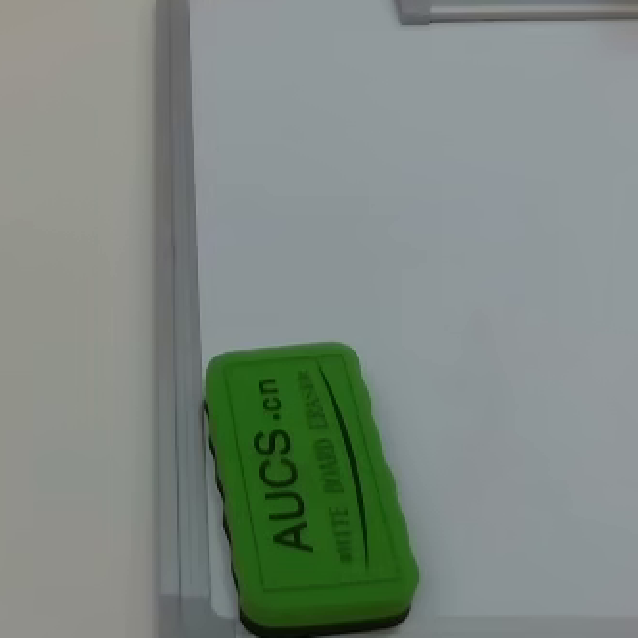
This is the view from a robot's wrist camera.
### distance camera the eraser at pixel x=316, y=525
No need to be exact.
approx. 37 centimetres

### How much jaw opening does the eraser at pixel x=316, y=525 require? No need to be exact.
approx. 6 centimetres

